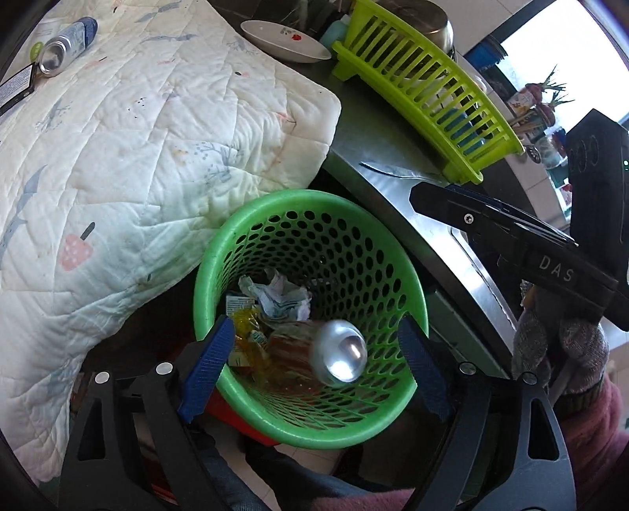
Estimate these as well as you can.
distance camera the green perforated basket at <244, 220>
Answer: 8.2 inches.
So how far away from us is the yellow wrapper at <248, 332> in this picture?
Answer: 12.2 inches.
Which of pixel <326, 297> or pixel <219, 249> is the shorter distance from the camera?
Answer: Pixel <219, 249>.
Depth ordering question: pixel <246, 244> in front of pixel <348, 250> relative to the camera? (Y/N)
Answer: Y.
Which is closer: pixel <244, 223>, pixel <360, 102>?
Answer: Pixel <244, 223>.
